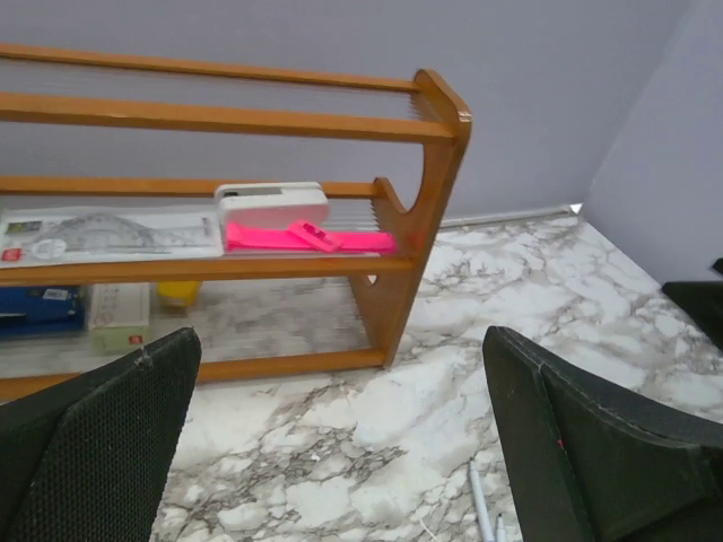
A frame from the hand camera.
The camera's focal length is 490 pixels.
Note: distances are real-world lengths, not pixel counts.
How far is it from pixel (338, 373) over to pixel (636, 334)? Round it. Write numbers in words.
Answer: Forty-four centimetres.
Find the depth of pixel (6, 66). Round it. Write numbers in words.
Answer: Thirty-three centimetres.
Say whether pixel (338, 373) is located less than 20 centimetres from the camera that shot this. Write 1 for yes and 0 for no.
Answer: 0
